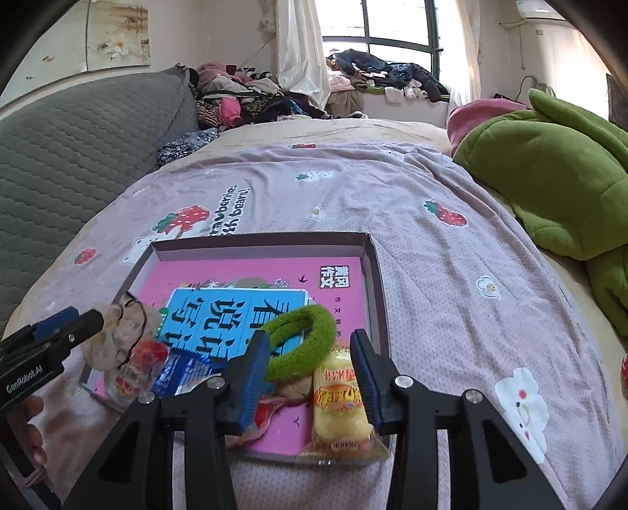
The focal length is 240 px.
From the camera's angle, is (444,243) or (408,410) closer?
(408,410)

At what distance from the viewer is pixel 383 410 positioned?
0.065 meters

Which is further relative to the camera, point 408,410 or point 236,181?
point 236,181

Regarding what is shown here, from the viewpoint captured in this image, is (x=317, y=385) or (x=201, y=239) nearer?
(x=317, y=385)

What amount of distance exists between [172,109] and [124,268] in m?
1.192

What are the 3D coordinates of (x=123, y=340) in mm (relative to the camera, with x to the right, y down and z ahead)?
(-145, 51, 138)

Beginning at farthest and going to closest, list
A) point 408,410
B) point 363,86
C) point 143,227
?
1. point 363,86
2. point 143,227
3. point 408,410

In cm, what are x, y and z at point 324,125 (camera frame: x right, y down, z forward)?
(6.0, -71.1, 99.4)

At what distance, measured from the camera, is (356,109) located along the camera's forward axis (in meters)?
1.963

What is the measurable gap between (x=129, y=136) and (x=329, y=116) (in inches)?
59.85

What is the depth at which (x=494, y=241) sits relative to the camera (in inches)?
10.99

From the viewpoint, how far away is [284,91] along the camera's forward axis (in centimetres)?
156.4

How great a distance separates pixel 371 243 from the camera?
25.0cm

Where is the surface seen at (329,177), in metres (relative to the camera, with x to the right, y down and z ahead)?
(0.034, -0.187, 0.439)

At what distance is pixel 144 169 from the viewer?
2.666 feet

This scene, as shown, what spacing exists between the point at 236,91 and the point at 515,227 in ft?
5.809

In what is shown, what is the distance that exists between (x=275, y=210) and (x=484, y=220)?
346 millimetres

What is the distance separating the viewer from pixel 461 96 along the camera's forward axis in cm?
159.4

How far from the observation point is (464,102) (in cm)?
159.4

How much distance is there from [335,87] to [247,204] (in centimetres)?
215.5

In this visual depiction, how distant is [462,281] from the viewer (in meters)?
0.235

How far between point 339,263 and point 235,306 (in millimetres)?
123

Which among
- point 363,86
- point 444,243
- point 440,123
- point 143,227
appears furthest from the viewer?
point 440,123
